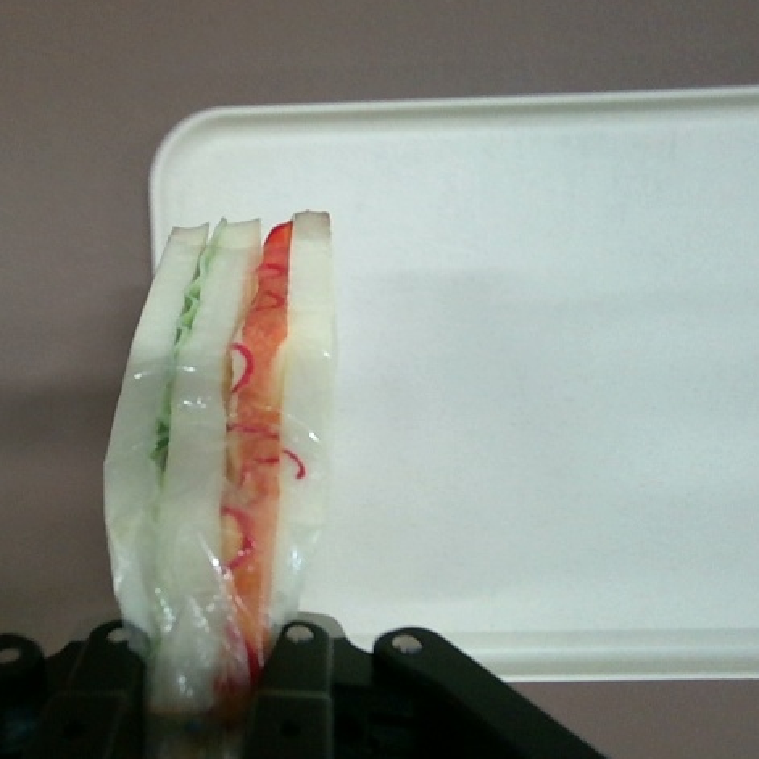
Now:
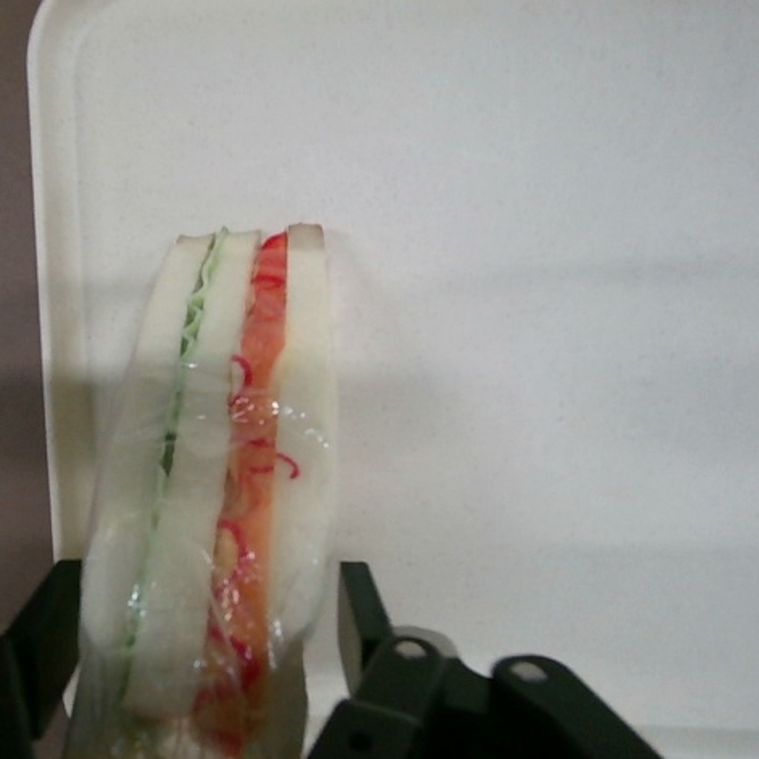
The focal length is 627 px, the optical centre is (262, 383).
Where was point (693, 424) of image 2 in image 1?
[600, 426]
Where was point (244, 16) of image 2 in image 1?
[300, 153]
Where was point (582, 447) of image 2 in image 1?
[528, 442]
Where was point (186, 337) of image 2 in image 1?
moved
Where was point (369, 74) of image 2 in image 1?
[385, 193]
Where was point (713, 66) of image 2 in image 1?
[607, 193]
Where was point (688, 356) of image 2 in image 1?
[596, 381]
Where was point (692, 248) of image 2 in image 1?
[597, 310]
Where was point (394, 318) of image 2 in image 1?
[402, 357]
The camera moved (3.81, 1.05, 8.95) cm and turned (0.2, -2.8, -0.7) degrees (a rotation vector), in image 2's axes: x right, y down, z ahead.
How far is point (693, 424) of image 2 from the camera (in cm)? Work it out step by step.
Same point in image 1: (600, 426)
Lens distortion: small
Corrected for the turn = (600, 426) rotated by (-0.2, 2.8, 0.7) degrees = (640, 434)
Shift in x = 640 - 693 = -53 px
Pixels from centre = 640 - 262 = 378 px
Depth = (focal length * move right - pixels from centre * move ahead) / shift = (627 * 3.81 - 378 * 8.95) / (-53) = (2388.87 - 3383.1) / (-53) = -994.23 / (-53) = 18.8 cm
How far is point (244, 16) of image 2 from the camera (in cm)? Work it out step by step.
Same point in image 1: (300, 153)
Lens distortion: small
Corrected for the turn = (300, 153) rotated by (-0.2, 2.8, 0.7) degrees = (334, 155)
Shift in y = 155 - 16 = 139 px
Pixels from centre = 155 - 383 = -228 px
Depth = (focal length * move down - pixels from centre * move ahead) / shift = (627 * 1.05 - (-228) * 8.95) / 139 = (658.35 - (-2040.6)) / 139 = 2698.95 / 139 = 19.4 cm
